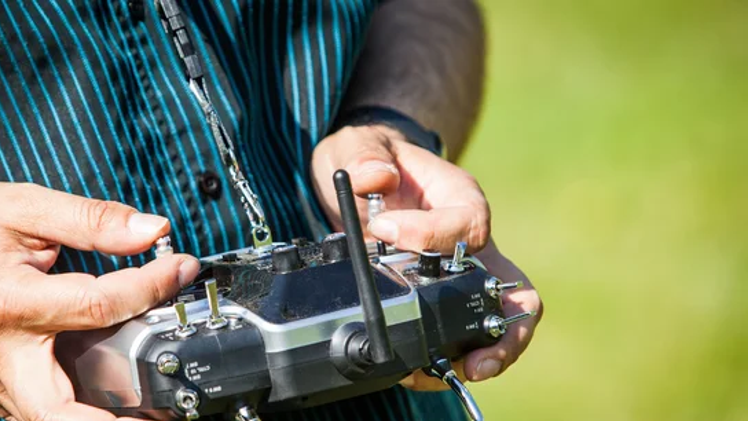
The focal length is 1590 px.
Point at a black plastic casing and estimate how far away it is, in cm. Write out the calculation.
Location: (297, 368)
Endpoints: (70, 376), (499, 301)
Apparent size = sqrt((499 - 70)**2 + (376 - 301)**2) = 436 px
True size ~ 18.3 cm
Depth = focal length * true size / apparent size = 1590 * 18.3 / 436 = 66.7 cm
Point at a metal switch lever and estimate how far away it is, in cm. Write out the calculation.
Location: (213, 306)
Endpoints: (209, 279), (217, 328)
Apparent size = sqrt((217 - 209)**2 + (328 - 279)**2) = 50 px
True size ~ 2.0 cm
Depth = focal length * true size / apparent size = 1590 * 2.0 / 50 = 63.6 cm
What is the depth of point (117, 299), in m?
0.660
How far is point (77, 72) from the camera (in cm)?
75.9
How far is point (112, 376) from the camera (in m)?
0.664
